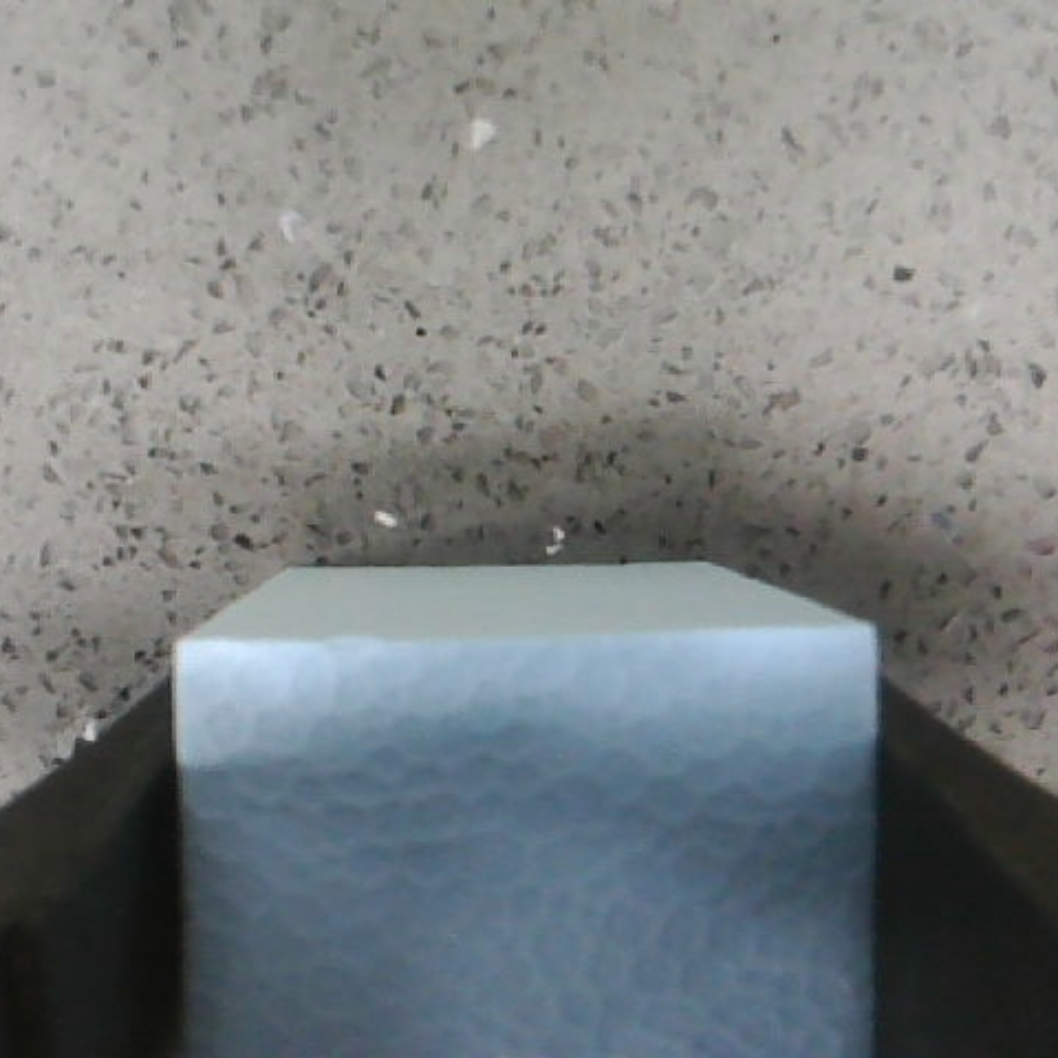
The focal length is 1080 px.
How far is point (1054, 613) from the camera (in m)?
0.158
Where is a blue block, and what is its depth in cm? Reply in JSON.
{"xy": [521, 810], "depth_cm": 9.1}
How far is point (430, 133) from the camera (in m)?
0.151
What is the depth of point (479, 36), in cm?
15.2
